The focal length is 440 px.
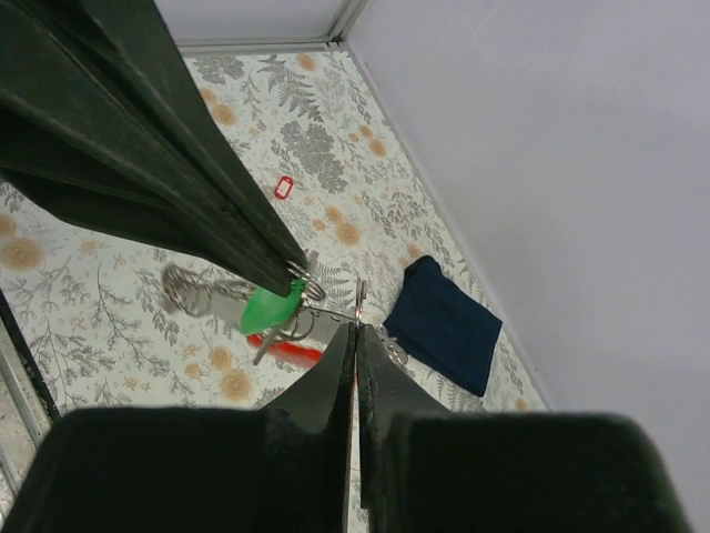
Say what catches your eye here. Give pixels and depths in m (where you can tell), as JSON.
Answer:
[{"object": "small red-rimmed tag", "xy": [283, 189], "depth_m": 0.707}, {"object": "folded dark blue cloth", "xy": [443, 321], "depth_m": 0.756}, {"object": "keyring", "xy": [359, 298]}, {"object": "green-headed key", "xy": [270, 309], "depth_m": 0.130}]

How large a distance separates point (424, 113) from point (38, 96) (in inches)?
33.51

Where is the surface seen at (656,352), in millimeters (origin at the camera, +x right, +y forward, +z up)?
(483, 697, -131)

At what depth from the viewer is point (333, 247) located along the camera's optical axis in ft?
2.370

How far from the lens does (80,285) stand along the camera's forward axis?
20.15 inches

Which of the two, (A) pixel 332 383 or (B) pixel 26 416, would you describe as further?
(B) pixel 26 416

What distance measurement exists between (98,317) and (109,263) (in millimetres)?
69

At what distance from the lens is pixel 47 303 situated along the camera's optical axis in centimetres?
48.8

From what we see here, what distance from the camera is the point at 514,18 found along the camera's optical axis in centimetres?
67.5

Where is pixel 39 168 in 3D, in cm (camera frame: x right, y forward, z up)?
(-8.1, 10.9, 2.6)

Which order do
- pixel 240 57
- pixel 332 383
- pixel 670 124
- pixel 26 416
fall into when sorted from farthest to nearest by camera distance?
pixel 240 57
pixel 670 124
pixel 26 416
pixel 332 383

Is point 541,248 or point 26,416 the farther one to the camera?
point 541,248

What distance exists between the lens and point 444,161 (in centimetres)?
86.8

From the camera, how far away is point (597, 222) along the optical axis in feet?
2.275

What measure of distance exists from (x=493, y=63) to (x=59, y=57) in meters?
0.768

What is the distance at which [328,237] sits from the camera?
72.2 cm

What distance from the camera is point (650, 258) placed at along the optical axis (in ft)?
2.146

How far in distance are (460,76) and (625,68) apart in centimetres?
26.8
